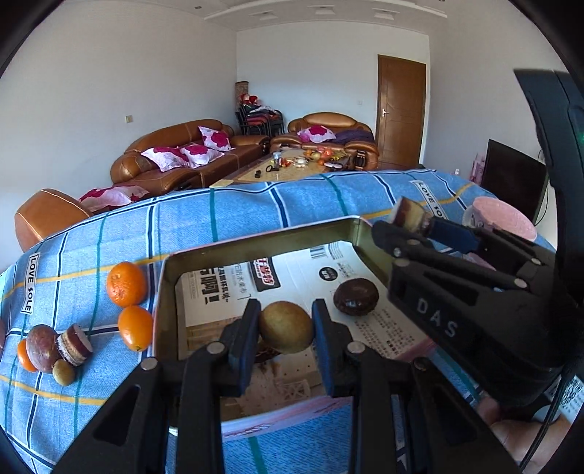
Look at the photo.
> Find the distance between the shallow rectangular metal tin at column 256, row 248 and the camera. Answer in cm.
21.4 centimeters.
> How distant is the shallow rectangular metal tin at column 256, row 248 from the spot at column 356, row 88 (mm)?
4227 millimeters.
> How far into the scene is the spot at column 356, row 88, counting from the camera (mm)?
3060 millimeters.
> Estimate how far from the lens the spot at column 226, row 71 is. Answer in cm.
302.7 centimeters.
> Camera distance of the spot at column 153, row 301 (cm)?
19.7 centimeters.
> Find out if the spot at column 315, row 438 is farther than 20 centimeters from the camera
Nope.
